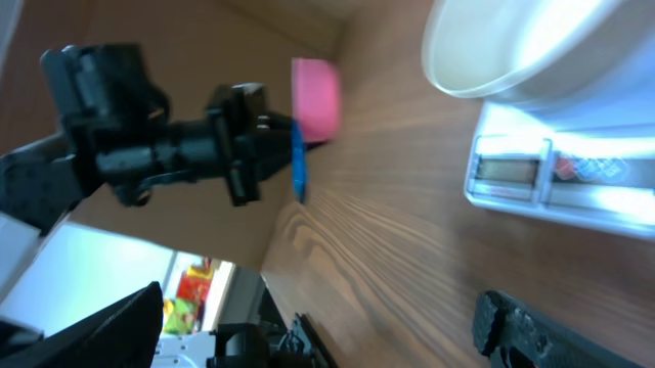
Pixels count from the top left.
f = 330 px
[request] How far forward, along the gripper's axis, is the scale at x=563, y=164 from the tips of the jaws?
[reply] 15.1 cm
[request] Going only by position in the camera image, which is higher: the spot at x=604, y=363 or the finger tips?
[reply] the finger tips
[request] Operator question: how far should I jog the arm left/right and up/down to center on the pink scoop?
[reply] left: 0.9 cm, up: 3.9 cm
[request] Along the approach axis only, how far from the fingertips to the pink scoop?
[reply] 20.8 cm
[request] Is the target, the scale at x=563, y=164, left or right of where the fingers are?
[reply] right
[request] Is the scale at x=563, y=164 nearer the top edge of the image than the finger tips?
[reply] yes
